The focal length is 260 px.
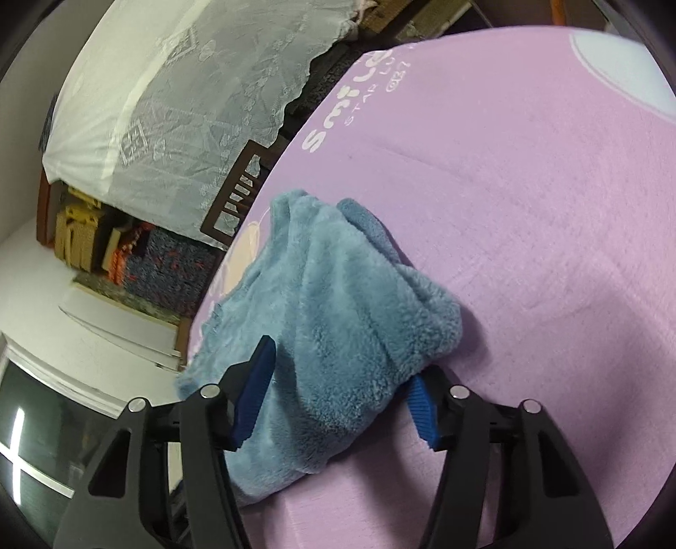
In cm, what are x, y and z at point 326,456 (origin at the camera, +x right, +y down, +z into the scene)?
(-0.4, 8.5, 10.4)

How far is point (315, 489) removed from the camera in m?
0.122

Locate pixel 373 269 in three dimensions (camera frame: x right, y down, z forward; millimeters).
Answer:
(16, -3, 108)

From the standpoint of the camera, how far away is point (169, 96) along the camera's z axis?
659mm

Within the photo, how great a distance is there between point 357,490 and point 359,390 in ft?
0.222

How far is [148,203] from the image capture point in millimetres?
877

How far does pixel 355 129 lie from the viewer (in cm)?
29.5

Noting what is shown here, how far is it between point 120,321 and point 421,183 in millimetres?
1665

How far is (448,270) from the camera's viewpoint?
125 millimetres

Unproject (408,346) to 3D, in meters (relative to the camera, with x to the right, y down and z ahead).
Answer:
(0.026, 0.025, 0.090)

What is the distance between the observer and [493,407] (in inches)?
2.70

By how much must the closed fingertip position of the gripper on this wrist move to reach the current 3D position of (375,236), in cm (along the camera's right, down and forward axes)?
(2.3, -6.1, 2.2)

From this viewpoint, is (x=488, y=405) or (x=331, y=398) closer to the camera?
(x=488, y=405)

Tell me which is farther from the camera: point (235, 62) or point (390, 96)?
point (235, 62)

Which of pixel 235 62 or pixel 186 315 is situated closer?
pixel 235 62

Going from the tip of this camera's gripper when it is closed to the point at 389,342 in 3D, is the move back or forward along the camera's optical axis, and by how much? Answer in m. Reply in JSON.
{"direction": "back", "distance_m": 0.035}

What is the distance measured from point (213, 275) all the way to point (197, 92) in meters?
0.925

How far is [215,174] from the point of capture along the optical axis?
35.77 inches

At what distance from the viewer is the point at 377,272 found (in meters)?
0.107

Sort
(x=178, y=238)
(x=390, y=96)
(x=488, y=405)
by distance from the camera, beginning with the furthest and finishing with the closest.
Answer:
(x=178, y=238)
(x=390, y=96)
(x=488, y=405)

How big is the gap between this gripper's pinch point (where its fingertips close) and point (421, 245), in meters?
0.076

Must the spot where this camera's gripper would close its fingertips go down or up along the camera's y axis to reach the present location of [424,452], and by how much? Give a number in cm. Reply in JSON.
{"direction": "down", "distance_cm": 3.8}

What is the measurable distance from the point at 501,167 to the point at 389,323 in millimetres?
110

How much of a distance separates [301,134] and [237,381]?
0.491 metres

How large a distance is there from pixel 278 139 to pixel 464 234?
39.49 inches

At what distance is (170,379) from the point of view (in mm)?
1172

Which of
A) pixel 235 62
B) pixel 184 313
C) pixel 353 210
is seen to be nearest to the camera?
pixel 353 210
